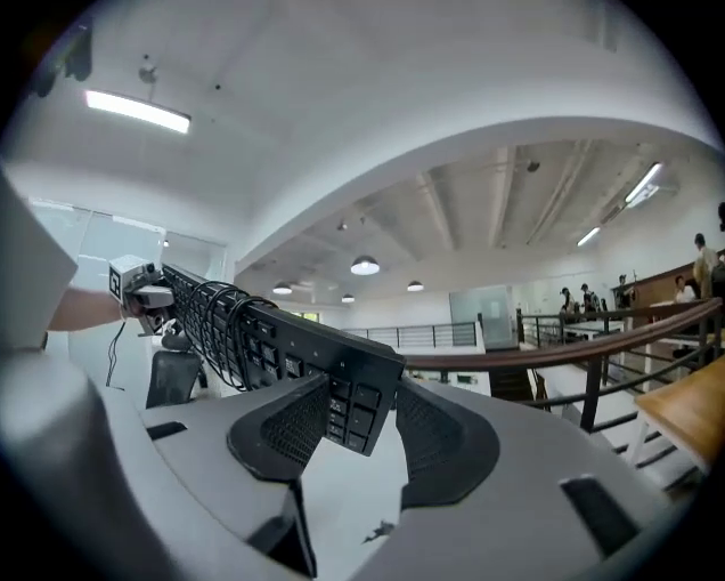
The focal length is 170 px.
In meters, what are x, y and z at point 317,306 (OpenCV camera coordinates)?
(-1.424, 0.505, 5.364)

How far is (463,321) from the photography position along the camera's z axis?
509.9cm

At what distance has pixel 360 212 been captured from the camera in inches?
132.75

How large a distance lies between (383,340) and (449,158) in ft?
18.736

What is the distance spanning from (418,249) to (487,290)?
8.931 feet

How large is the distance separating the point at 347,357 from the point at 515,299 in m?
6.349

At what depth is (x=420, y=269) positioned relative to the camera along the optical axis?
5.554 m

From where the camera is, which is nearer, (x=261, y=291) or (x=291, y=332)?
(x=291, y=332)

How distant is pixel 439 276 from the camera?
5.374 meters

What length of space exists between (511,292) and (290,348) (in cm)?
639.1

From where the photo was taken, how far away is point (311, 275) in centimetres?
515.7

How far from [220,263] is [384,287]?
4785mm

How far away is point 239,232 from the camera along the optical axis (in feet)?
7.183

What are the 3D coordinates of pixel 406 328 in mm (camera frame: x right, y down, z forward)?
(1500, 1288, 5737)

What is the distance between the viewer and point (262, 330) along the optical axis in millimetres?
133

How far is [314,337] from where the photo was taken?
0.123 metres

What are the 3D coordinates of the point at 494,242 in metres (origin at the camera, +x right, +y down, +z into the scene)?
(3.673, -1.348, 4.059)

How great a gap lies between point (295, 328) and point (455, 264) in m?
5.933

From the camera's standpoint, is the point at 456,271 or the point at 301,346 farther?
the point at 456,271

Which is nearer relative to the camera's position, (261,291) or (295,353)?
(295,353)

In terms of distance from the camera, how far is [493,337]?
4522mm
